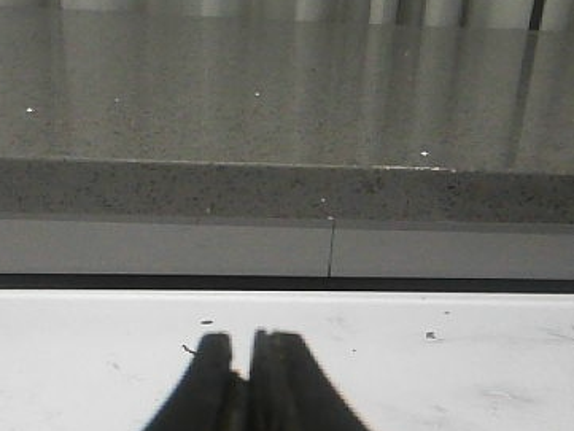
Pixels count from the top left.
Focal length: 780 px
The camera's distance to pixel [333, 2] comes out to 111.7cm.
From the lens, pixel [150, 194] is about 51.7cm away.
From pixel [333, 2] to pixel [13, 164] it is 71.7cm.
Measured in 3D, the distance from pixel [487, 349] to pixel [263, 256] is 16.3cm.
